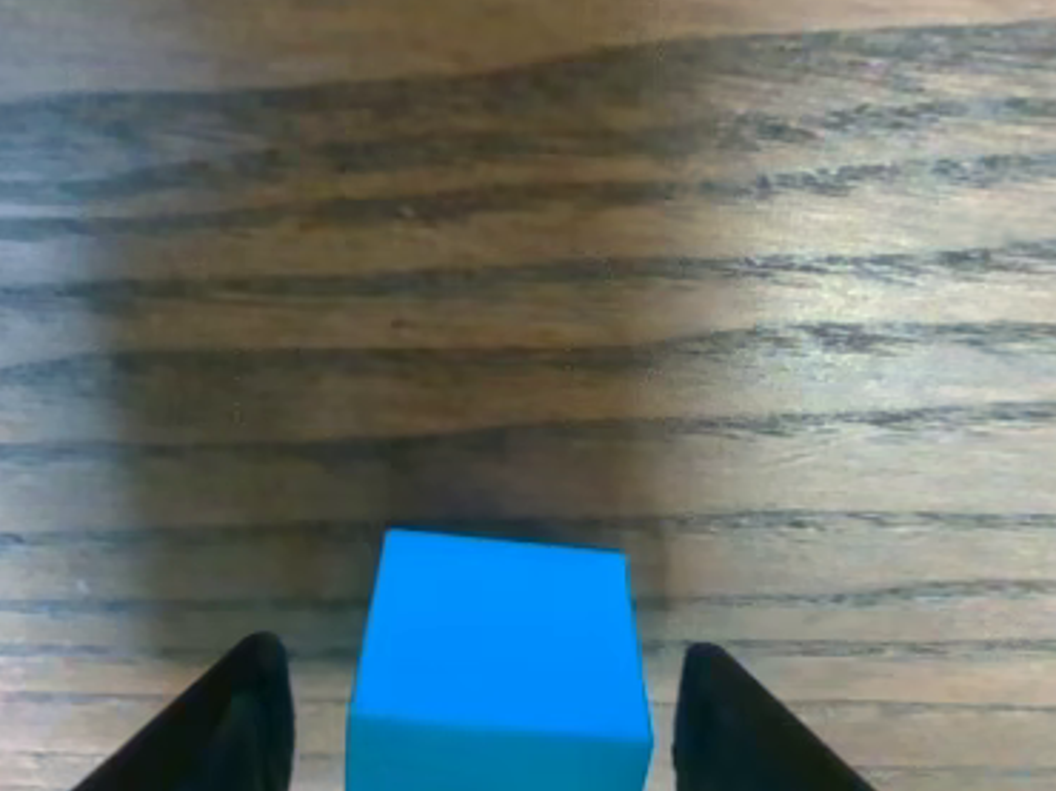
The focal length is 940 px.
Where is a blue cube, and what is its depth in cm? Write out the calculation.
Location: (498, 709)
Edge pixels: (352, 718), (649, 731)
Apparent size = √((649 − 352)² + (731 − 718)²) = 297 px
Real size ≈ 2.4 cm
Depth = focal length × real size ÷ apparent size = 940 × 2.4 ÷ 297 = 7.6 cm
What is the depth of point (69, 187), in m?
0.08
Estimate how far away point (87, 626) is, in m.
0.10
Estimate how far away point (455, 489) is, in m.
0.10
